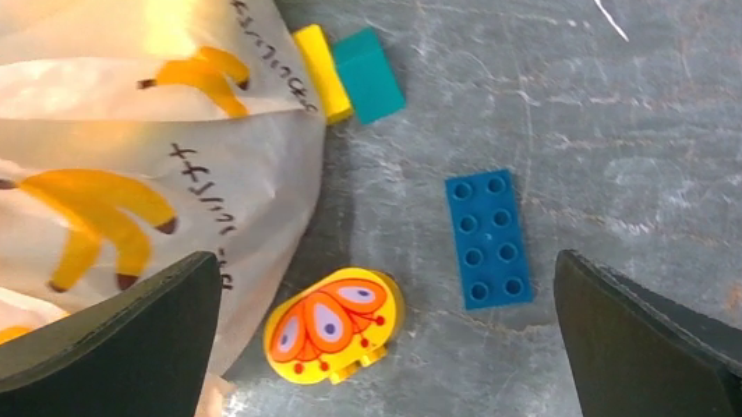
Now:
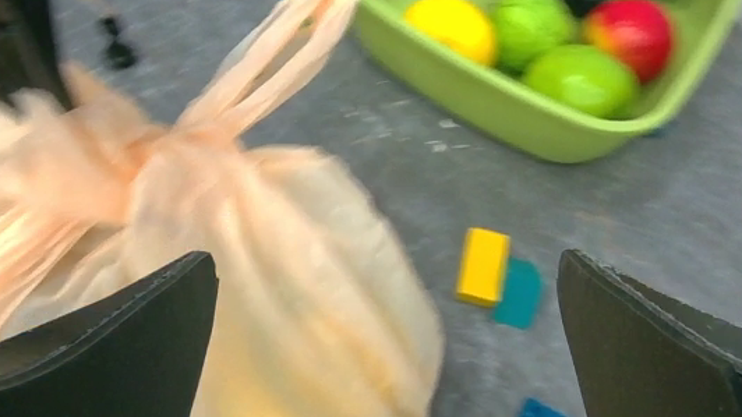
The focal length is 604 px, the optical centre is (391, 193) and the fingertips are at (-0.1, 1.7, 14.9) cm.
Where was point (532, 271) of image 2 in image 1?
[374, 41]
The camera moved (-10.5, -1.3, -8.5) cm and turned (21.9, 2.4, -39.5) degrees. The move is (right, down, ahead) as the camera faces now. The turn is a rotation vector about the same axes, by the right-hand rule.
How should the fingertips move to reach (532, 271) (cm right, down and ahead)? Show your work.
Match in image 1: (374, 41)
Lens distortion: small
Corrected for the turn = (374, 41) rotated by (-21.9, -2.4, 39.5) degrees = (373, 273)
Disparity in x = 373 − 532 = -159 px
Pixels from centre = 373 − 391 = -18 px
Depth = (focal length × move right − pixels from centre × move ahead) ÷ disparity = (604 × (-10.5) − (-18) × (-8.5)) ÷ (-159) = (-6342 − 153) ÷ (-159) = -6495 ÷ (-159) = 40.8 cm
Right of the camera = (x − centre x) × depth ÷ focal length = (532 − 391) × 40.8 ÷ 604 = 9.5 cm
Down from the camera = (y − centre y) × depth ÷ focal length = (271 − 193) × 40.8 ÷ 604 = 5.3 cm
Offset = (right, down, depth) − fingertips = (9.5, 5.3, 40.8) − (-0.1, 1.7, 14.9) = (9.6, 3.6, 25.9) cm
Between the fingers? no
